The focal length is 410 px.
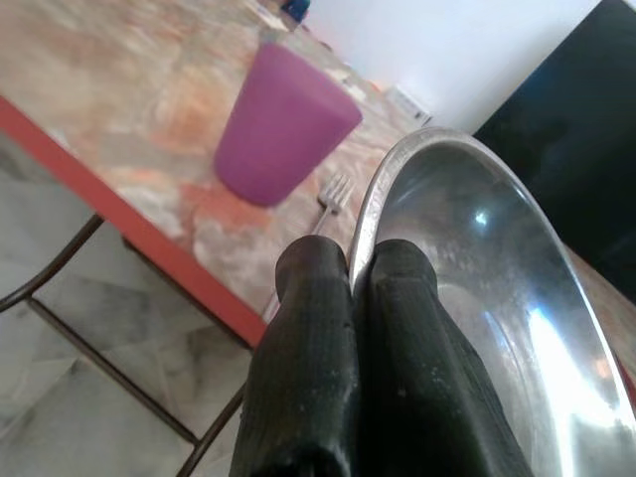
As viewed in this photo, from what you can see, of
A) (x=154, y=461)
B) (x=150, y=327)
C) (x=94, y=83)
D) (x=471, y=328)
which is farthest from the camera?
(x=150, y=327)

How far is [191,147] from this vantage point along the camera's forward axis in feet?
0.852

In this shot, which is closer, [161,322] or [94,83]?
[94,83]

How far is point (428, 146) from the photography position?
0.138m

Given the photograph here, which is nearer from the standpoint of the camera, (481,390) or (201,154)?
(481,390)

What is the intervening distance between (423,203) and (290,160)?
0.311 feet

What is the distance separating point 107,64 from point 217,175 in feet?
0.382

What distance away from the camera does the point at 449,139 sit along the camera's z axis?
0.486ft

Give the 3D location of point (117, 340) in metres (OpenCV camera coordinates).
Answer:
(-0.448, 0.222, 0.883)

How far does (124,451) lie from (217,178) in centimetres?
75.1

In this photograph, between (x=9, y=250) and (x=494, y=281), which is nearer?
(x=494, y=281)

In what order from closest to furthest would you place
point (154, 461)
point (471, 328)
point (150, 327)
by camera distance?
point (471, 328) → point (154, 461) → point (150, 327)

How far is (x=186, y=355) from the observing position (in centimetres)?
94.8

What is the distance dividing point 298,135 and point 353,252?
0.473 ft

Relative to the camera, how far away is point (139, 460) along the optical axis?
77.2 centimetres

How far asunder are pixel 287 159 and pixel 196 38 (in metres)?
0.265

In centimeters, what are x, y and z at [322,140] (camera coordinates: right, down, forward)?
(0.1, -5.7, 23.3)

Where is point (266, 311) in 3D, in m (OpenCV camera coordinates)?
(-0.026, 0.035, 0.196)

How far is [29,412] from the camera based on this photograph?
2.408 ft

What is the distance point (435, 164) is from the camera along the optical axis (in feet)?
0.516

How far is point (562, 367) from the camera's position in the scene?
8.08 inches

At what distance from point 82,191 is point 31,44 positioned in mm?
122

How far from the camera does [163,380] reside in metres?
0.876
